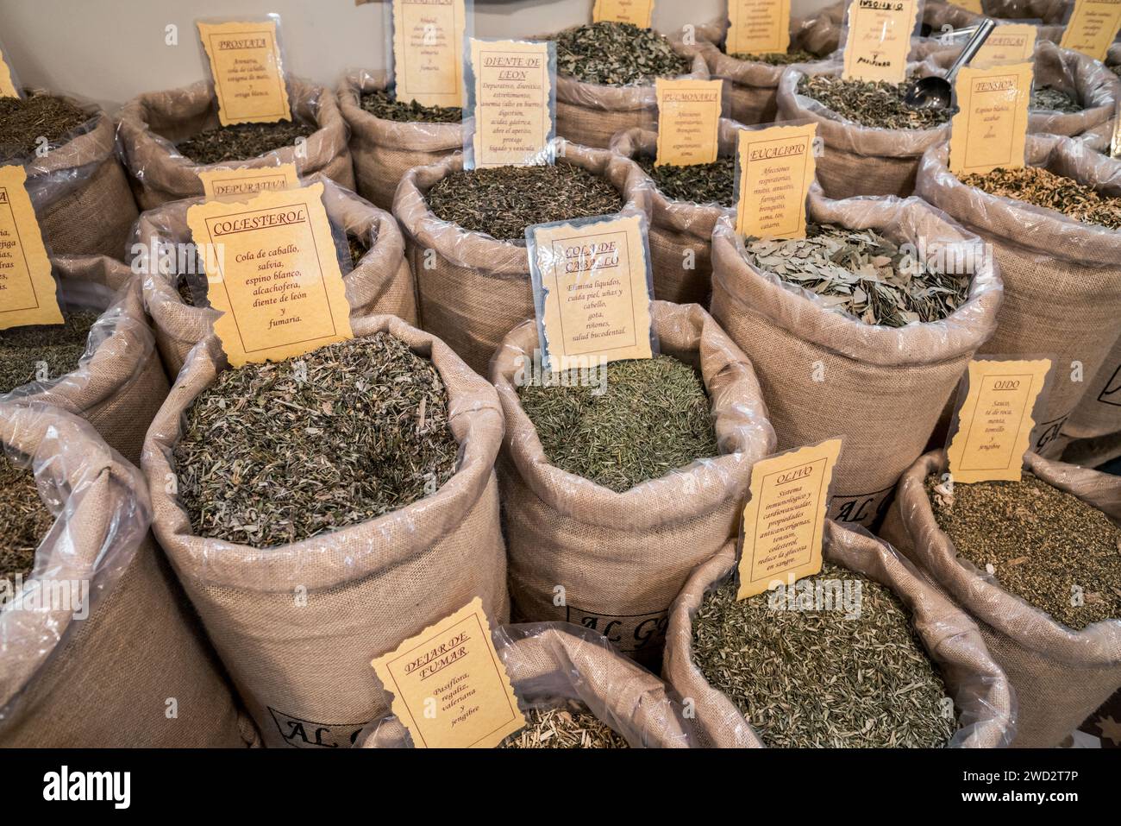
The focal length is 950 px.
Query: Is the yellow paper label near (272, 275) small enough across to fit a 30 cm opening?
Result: yes
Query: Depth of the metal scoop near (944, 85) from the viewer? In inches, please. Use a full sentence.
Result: Looking through the camera, the metal scoop near (944, 85) is about 62.4 in away.
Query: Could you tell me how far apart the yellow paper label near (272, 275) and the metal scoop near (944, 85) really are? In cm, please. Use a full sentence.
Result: The estimated distance from the metal scoop near (944, 85) to the yellow paper label near (272, 275) is 117.5 cm.
